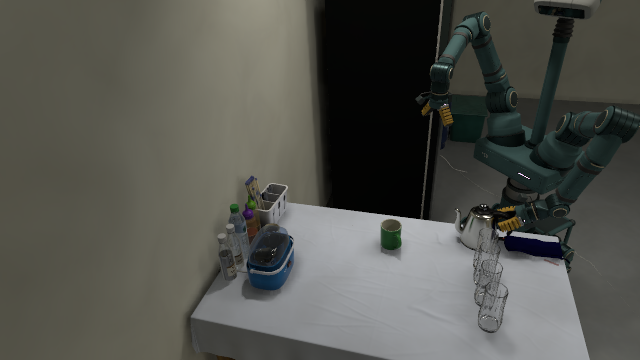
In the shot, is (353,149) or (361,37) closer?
(361,37)

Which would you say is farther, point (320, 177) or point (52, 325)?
point (320, 177)

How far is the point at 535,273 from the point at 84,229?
4.670ft

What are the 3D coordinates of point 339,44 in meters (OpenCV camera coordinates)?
(0.104, -0.724, 2.339)

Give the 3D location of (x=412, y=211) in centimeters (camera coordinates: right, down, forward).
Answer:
(58.8, 20.0, 278.2)

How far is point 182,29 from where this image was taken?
1275 millimetres

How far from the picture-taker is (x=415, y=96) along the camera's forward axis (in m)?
2.38

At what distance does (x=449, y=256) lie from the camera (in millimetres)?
1636

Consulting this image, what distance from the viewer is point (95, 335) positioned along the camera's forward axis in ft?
3.50

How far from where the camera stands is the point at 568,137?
166.8 cm

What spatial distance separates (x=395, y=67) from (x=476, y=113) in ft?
5.66

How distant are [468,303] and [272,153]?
3.574 ft

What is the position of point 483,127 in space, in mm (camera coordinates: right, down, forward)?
(1558, -500, 4170)

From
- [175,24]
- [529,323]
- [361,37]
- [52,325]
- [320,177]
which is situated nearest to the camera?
[52,325]

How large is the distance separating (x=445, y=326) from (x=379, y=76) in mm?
1431

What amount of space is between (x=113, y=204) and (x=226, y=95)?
63.9 cm

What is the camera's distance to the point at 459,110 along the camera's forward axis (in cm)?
382.5

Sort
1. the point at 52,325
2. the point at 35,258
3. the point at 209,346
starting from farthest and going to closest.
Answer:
the point at 209,346 > the point at 52,325 > the point at 35,258

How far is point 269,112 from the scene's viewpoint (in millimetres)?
1979

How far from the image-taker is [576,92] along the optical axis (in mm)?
4540

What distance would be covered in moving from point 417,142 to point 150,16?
1.72 metres

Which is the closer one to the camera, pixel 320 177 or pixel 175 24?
pixel 175 24

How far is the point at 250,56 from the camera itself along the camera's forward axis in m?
1.73
